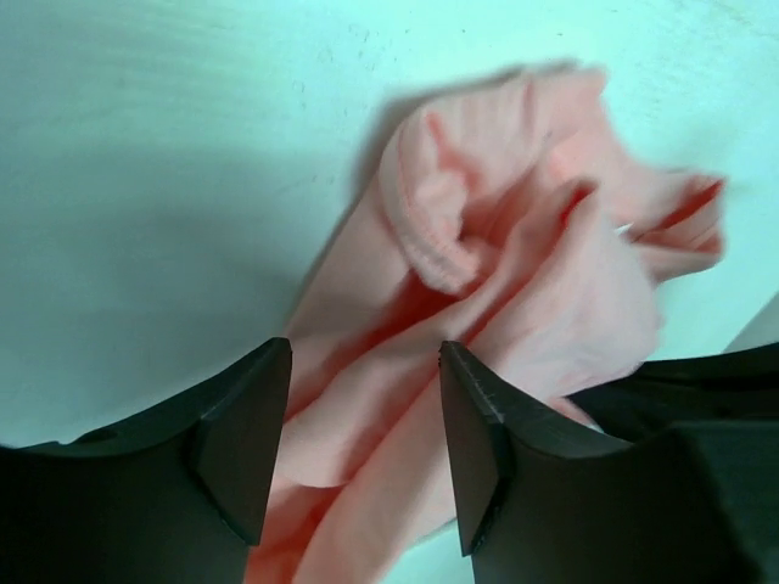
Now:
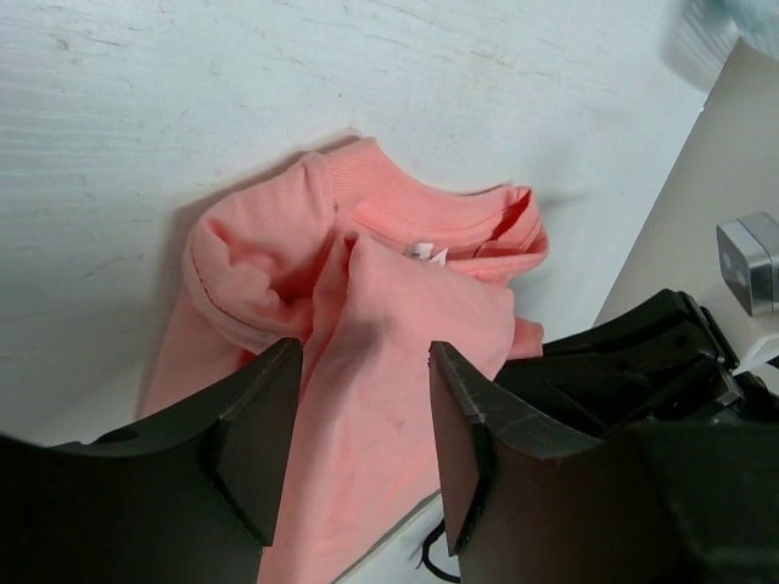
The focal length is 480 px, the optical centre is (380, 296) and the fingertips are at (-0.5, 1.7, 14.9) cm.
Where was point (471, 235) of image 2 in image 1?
[643, 216]
